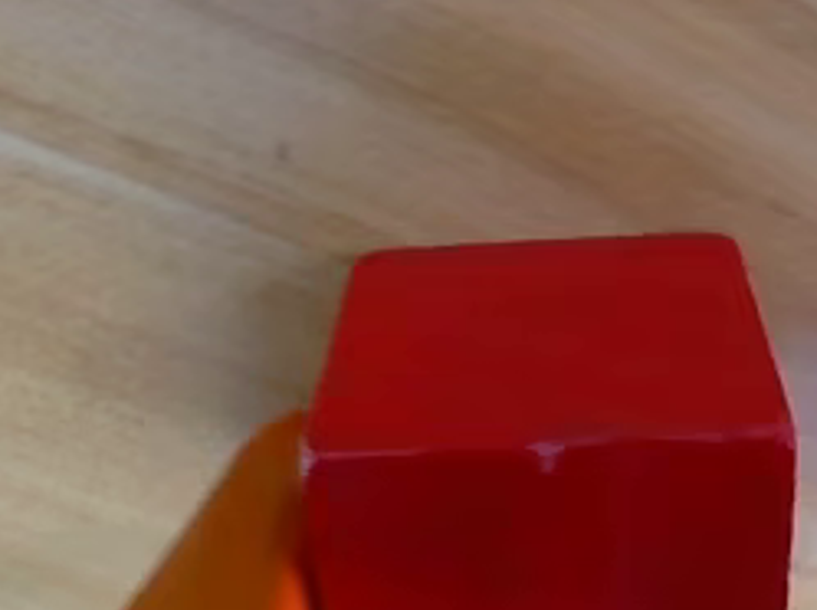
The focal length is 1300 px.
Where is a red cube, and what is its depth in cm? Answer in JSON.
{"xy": [552, 450], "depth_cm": 10.0}
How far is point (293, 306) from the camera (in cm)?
13.9
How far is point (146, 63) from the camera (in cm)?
12.6
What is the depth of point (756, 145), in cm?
13.1
